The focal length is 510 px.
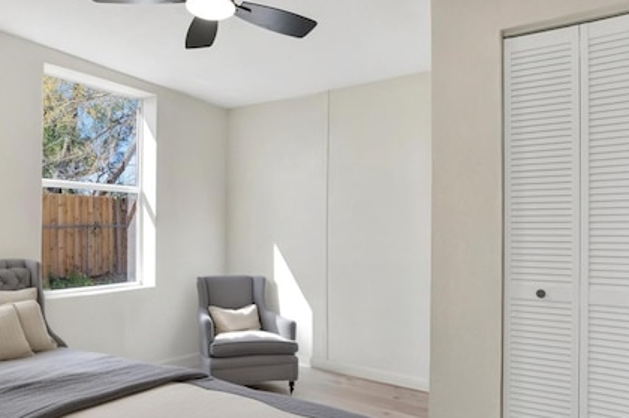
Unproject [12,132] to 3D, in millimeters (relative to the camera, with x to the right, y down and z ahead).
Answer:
(-2103, -531, 3490)

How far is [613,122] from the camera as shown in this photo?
2.58m

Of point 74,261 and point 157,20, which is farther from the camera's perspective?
point 74,261

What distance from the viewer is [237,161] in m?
5.42

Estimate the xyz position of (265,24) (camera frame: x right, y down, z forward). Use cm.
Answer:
(-25, -94, 265)

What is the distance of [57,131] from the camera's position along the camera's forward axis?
4.01m

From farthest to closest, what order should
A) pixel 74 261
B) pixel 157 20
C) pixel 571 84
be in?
pixel 74 261 → pixel 157 20 → pixel 571 84

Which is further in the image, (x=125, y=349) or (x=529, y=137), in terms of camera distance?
(x=125, y=349)

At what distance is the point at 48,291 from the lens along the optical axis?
381 centimetres

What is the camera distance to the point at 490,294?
9.16 ft

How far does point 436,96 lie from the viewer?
301 cm

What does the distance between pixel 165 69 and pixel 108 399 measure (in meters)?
2.88

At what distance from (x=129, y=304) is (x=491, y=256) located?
301 centimetres

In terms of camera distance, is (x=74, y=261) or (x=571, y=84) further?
(x=74, y=261)

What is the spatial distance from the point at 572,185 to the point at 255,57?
2427mm

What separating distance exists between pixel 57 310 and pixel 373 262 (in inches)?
102

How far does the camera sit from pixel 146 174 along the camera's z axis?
183 inches

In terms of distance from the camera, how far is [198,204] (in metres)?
5.09

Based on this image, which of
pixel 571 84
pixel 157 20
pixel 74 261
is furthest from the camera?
pixel 74 261

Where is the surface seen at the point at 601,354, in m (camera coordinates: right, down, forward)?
(1.40, 0.72, 2.56)

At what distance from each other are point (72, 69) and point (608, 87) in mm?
3557

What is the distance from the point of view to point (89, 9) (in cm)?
309

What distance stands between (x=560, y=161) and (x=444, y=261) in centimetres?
79
